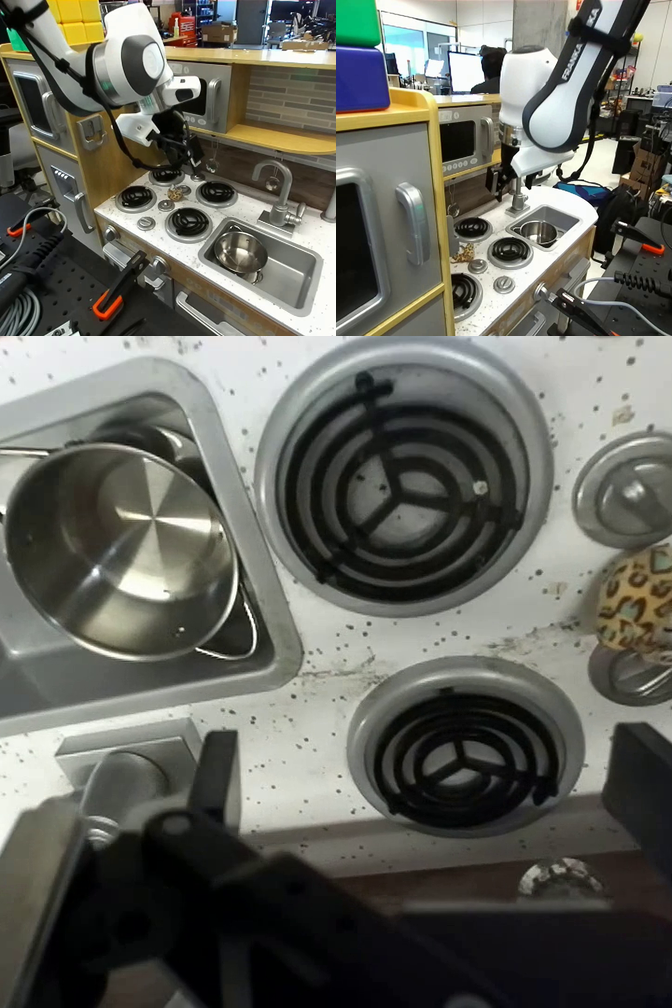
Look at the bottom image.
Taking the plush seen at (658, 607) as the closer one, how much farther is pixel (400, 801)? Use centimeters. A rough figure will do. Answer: 11 centimetres
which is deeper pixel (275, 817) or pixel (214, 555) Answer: Pixel (275, 817)
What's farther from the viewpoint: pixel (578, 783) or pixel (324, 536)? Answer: Pixel (578, 783)
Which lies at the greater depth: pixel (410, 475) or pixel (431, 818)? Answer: Pixel (431, 818)
